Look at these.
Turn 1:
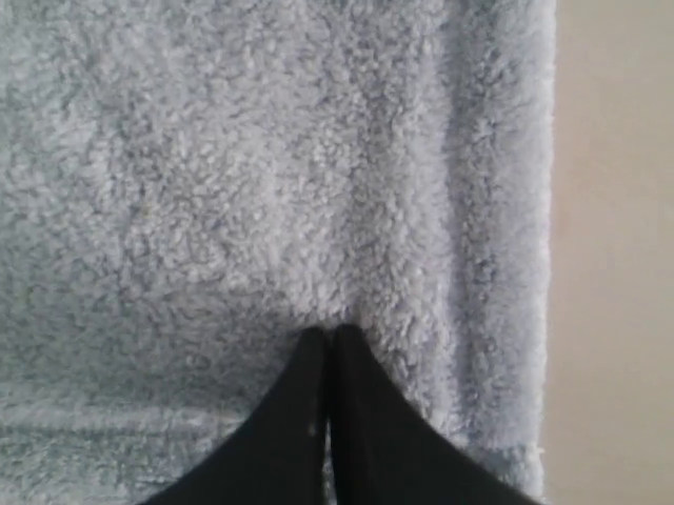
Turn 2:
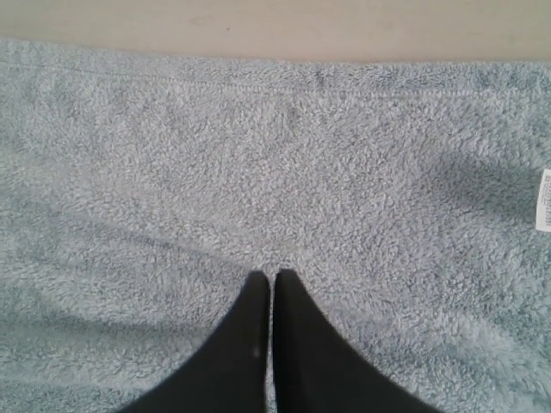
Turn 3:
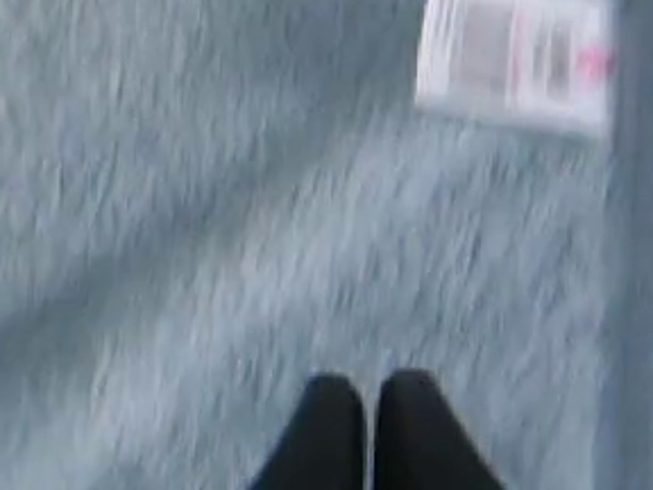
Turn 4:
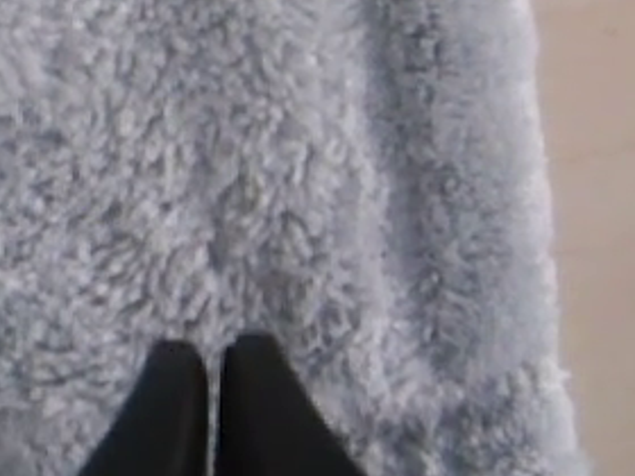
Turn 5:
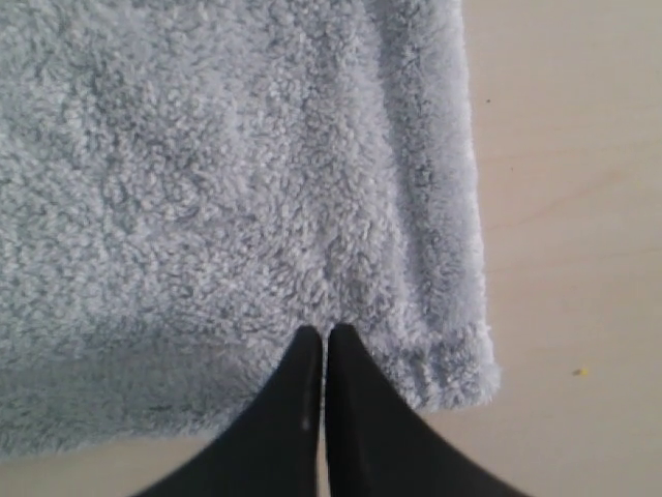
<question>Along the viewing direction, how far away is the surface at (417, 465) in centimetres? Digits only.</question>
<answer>6.5</answer>
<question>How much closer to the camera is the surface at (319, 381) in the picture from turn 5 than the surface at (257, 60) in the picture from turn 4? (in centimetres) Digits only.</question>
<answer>6.1</answer>
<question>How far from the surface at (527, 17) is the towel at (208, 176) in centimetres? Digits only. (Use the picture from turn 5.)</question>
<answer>10.4</answer>
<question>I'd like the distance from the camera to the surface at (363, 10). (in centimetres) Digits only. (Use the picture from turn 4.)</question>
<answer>15.3</answer>
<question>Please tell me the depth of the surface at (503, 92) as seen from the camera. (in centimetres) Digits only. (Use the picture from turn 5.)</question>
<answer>15.3</answer>
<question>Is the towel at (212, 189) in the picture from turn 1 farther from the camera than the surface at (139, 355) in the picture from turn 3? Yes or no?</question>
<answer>no</answer>
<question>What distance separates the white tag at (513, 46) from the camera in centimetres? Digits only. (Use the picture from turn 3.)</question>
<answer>22.7</answer>
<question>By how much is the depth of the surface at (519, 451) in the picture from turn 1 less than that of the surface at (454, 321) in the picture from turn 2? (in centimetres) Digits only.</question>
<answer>10.0</answer>
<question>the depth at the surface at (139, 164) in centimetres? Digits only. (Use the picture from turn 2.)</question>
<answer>27.6</answer>
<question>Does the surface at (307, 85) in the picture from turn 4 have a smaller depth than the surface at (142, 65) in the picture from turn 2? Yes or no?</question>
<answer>yes</answer>
